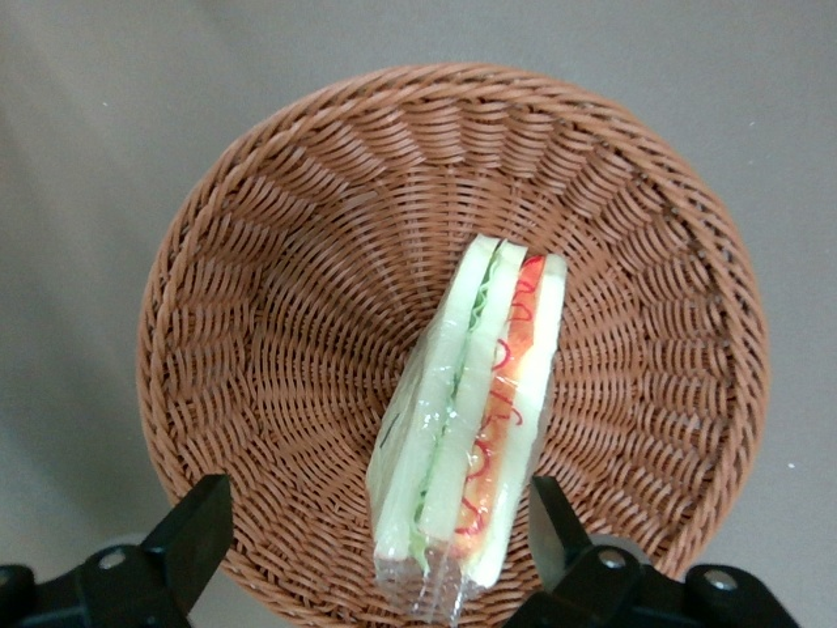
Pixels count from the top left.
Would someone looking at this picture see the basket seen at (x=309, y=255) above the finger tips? yes
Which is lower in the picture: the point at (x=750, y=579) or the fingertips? the point at (x=750, y=579)
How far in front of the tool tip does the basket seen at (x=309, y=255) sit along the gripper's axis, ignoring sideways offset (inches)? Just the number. 4.7
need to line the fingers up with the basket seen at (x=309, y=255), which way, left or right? left
